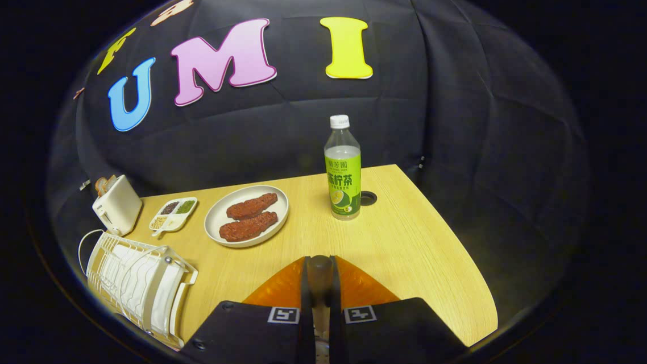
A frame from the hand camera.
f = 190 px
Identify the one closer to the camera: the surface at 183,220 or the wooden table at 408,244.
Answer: The wooden table at 408,244.
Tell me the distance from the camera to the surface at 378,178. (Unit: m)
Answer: 0.474 m.
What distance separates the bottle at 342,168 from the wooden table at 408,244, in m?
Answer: 0.184 m.
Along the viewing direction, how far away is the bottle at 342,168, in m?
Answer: 0.295 m.
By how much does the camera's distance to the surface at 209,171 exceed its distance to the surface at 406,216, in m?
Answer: 0.237 m.
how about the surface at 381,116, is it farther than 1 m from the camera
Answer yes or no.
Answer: No.
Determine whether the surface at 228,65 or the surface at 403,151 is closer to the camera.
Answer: The surface at 228,65.
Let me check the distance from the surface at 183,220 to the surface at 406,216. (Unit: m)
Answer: 0.528 m.
